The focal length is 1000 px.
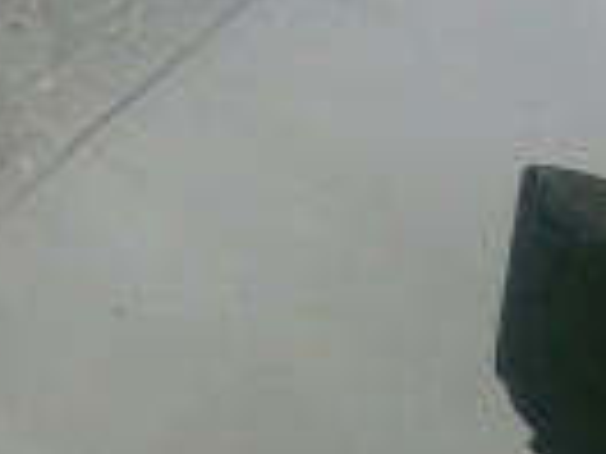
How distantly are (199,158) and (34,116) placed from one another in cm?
4.4

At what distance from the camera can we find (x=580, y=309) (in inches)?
3.71

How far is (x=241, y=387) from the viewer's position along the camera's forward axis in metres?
0.216

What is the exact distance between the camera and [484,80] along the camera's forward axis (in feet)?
0.911

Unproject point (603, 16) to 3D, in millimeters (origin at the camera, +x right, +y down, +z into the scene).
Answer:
(81, -59, 297)

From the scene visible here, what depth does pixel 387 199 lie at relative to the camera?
25.1 cm

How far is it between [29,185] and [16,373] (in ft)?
0.170

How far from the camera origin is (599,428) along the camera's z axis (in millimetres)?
93

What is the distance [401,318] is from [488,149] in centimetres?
5.7

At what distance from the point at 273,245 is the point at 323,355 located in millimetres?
31

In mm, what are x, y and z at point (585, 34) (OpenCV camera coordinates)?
(75, -53, 292)

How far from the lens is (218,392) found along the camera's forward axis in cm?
21.5

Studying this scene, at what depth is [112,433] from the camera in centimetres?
20.6

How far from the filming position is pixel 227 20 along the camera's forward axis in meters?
0.283

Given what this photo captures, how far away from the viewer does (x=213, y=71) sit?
271 mm

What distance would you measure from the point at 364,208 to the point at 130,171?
58 mm

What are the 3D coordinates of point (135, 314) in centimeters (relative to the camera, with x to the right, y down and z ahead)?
(-3.9, 2.0, 22.4)
